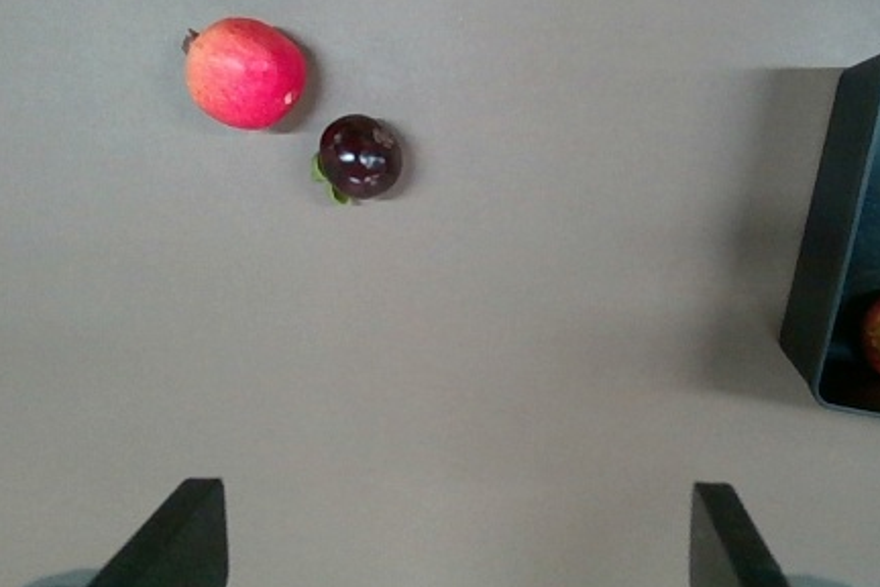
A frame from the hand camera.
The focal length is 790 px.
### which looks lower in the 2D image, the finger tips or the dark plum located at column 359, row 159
The finger tips

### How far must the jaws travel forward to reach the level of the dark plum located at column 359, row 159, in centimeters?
39.3

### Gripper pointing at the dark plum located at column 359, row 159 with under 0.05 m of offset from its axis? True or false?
False

